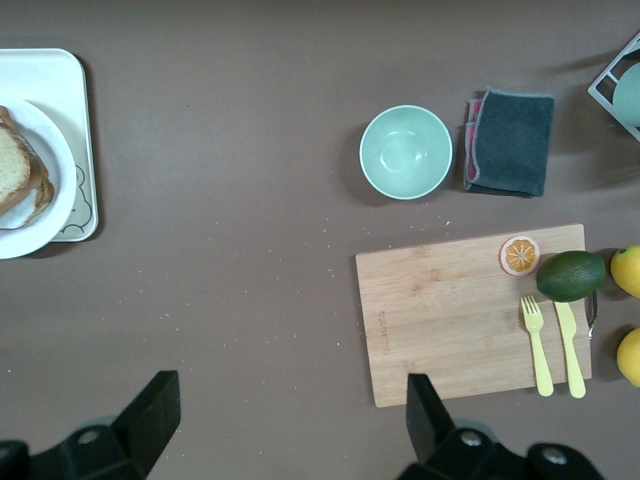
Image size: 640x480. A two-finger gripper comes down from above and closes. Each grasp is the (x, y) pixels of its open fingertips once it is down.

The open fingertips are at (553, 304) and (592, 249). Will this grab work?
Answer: Yes

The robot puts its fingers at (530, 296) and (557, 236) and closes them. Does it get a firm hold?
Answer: No

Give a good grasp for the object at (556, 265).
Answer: [[548, 301], [593, 250]]

